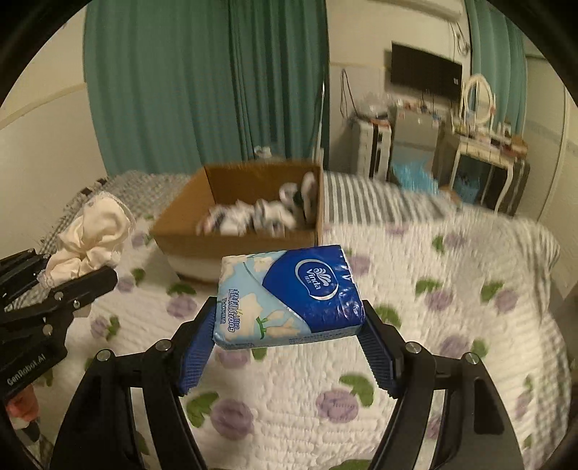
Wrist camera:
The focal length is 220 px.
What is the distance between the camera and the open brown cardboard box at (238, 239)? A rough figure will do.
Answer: roughly 24 cm
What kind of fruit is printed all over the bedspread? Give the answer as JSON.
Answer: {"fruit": null, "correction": "The bedspread is printed with purple flowers and green leaves, not fruit."}
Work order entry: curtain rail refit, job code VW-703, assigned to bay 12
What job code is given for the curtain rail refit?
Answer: Job code VW-703
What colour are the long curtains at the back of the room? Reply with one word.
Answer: Teal
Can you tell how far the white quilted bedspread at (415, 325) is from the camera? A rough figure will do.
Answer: roughly 25 cm
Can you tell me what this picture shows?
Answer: A black gripper holds a blue and white plastic-wrapped pack over a floral bedspread, with an open box of rolled items behind it in a bedroom.
